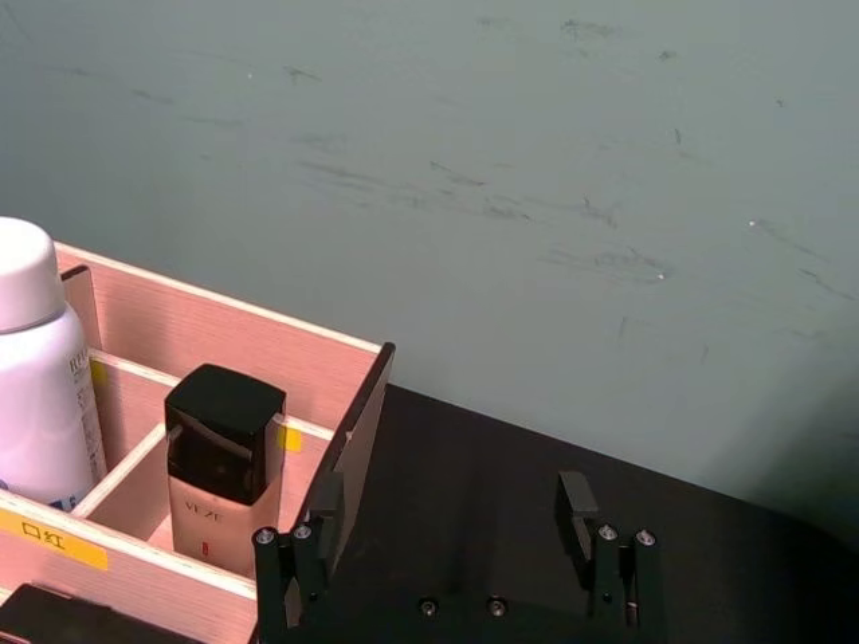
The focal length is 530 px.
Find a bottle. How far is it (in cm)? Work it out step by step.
Pixel: (224, 452)
Endpoints: (168, 468), (281, 472)
Span in the image = sqrt((281 - 168)**2 + (472 - 468)**2) = 113 px
Physical span ~ 4.3 cm
Distance from the camera = focal length * physical span / span in the image = 530 * 4.3 / 113 = 20.2 cm
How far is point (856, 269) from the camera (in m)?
0.334
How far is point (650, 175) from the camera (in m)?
0.336
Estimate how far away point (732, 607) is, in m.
0.335
